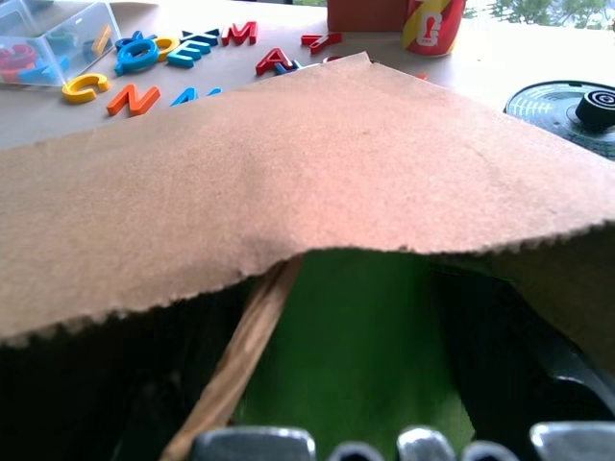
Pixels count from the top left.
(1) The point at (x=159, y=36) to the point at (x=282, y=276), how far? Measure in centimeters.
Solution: About 46.6 cm, straight-line.
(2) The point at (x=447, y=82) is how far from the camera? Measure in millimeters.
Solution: 338 mm or so.
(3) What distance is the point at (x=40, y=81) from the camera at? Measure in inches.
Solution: 13.8 in from the camera.
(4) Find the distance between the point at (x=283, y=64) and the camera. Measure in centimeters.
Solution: Roughly 35.9 cm.
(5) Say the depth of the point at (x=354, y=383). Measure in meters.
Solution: Its depth is about 0.086 m.
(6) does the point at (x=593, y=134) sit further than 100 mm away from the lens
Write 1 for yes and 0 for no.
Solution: 1
